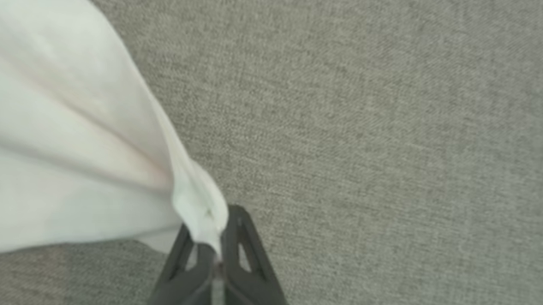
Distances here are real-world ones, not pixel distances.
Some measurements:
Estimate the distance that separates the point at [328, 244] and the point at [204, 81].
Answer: 0.062 metres
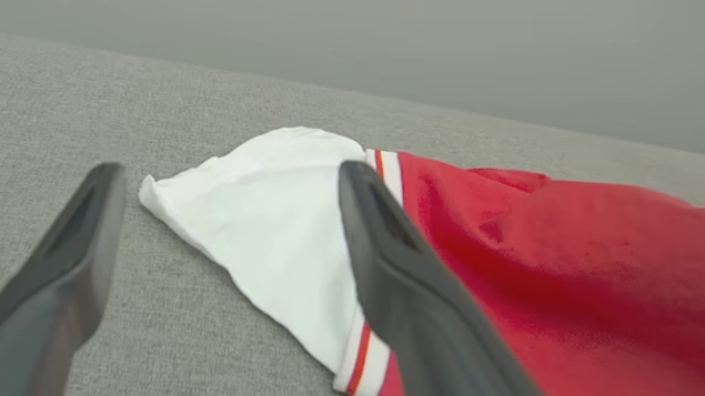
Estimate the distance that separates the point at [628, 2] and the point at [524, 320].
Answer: 0.515 metres
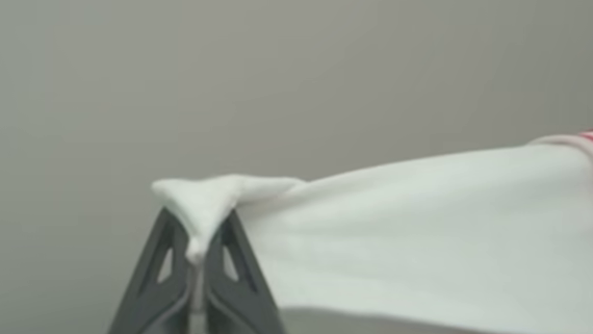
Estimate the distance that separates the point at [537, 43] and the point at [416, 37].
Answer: 0.168 metres
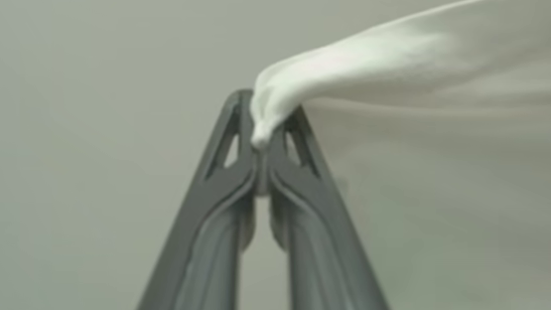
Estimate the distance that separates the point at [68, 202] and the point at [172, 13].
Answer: 0.213 metres
